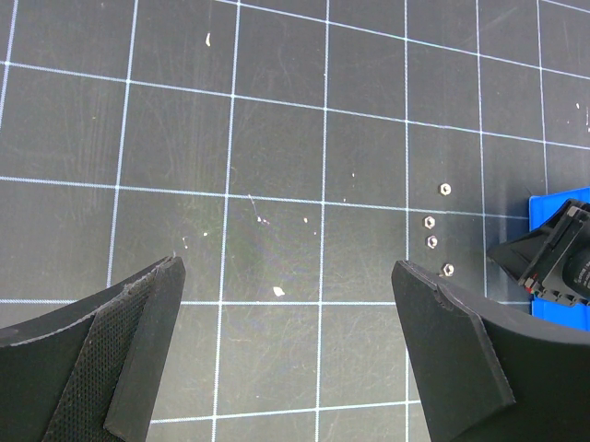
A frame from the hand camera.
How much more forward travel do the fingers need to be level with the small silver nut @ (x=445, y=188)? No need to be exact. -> 23 cm
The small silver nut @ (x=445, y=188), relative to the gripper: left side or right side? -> right
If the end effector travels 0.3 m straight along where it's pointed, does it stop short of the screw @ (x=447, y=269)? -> no
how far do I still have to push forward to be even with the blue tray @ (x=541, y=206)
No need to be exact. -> 22 cm
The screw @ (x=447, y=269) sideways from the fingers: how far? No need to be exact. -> right 18 cm
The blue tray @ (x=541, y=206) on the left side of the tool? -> no
